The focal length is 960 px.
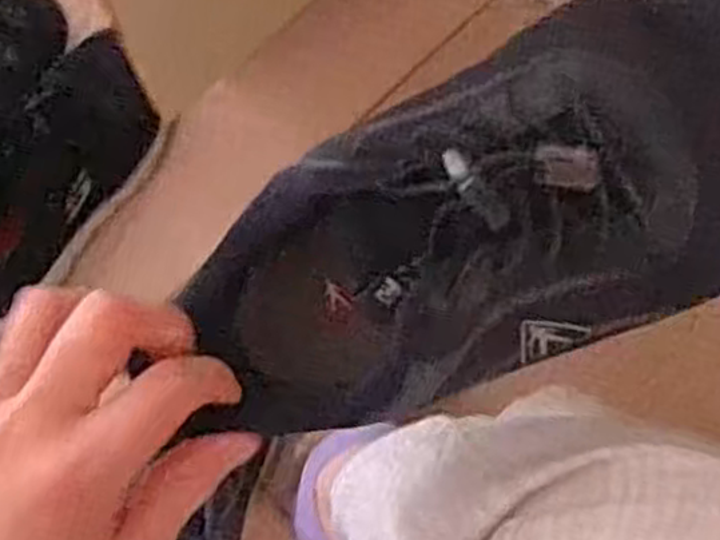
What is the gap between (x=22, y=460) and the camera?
316 millimetres

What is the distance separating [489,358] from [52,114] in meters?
0.600

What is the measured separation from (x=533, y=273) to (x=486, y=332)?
0.029 metres

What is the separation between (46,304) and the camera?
34.4 cm

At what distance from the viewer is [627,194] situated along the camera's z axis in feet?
1.034

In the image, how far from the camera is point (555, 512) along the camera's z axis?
37.0 centimetres

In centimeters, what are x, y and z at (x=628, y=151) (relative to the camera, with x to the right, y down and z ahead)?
(8.9, -3.9, 31.1)

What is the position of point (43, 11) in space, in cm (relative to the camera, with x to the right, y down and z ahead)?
(-28.9, -23.7, 88.8)

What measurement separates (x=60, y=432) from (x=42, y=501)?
0.074 ft

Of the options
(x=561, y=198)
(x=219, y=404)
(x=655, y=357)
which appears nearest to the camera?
(x=561, y=198)

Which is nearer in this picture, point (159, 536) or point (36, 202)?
point (159, 536)

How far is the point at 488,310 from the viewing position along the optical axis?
33.9 centimetres

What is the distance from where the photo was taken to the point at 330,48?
0.956 metres

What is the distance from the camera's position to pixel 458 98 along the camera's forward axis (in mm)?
328

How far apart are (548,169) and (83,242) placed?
0.650 meters

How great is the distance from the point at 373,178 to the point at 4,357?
144 millimetres

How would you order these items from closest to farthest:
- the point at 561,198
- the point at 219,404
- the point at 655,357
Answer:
1. the point at 561,198
2. the point at 219,404
3. the point at 655,357

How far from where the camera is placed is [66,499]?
0.315 m

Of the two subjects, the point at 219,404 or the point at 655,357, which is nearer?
the point at 219,404

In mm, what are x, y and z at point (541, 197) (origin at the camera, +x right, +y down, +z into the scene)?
(61, -24, 317)

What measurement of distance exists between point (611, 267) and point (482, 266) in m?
0.045

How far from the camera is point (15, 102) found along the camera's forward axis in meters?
0.845

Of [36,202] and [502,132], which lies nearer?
[502,132]
